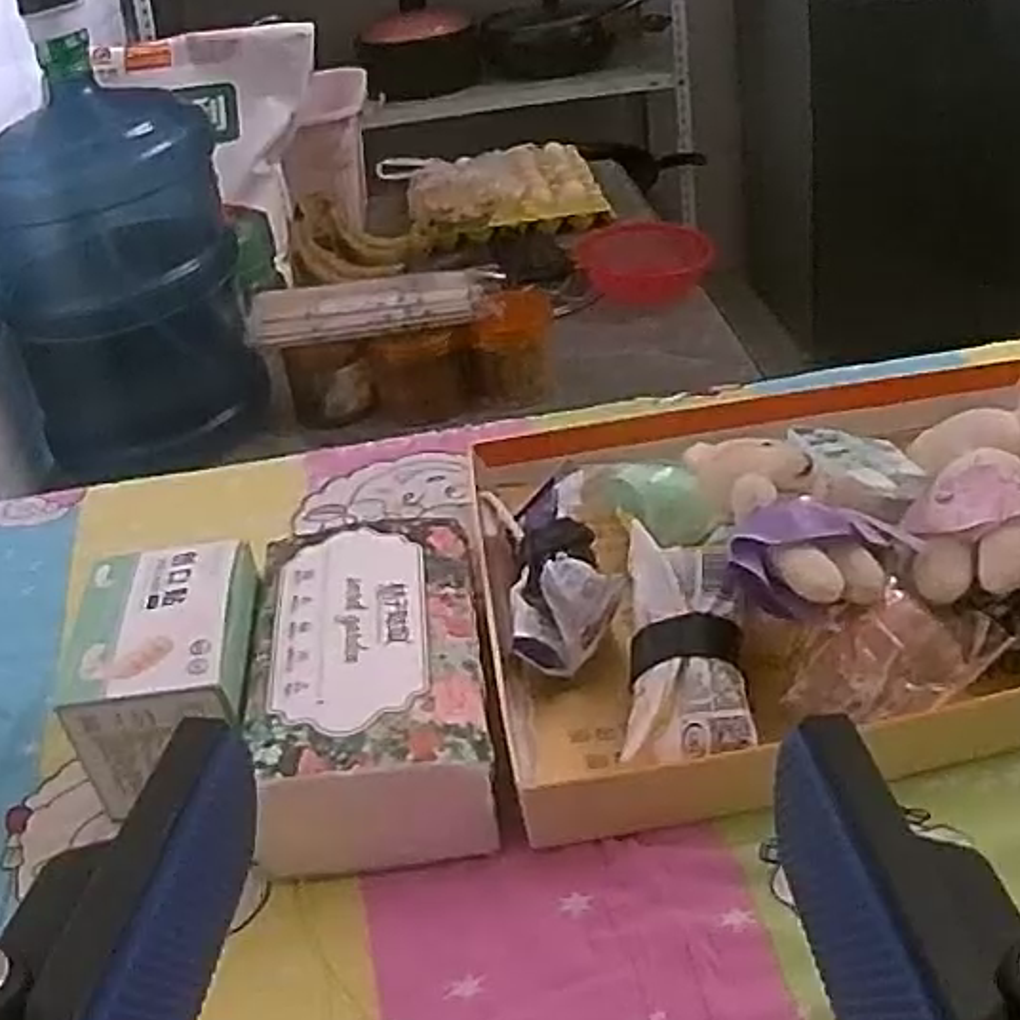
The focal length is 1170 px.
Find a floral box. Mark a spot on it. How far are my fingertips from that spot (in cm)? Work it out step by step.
Where the fingertips would meet: pixel (533, 752), depth: about 12.9 cm
Floral box: pixel (372, 745), depth: about 37.3 cm
Forward = object depth - fingertip depth = 37.3 - 12.9 = 24.4 cm
Right of the fingertips: about -5.1 cm
Down from the fingertips: about 6.7 cm
Total distance = sqrt(forward^2 + right^2 + down^2) = sqrt(24.4^2 + (-5.1)^2 + 6.7^2) = 25.8 cm
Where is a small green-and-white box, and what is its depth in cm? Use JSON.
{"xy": [160, 625], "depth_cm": 42.2}
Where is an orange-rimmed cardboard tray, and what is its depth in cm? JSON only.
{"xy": [562, 727], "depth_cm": 44.4}
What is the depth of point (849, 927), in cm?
10.0
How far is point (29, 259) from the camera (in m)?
1.116
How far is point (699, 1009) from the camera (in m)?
0.332
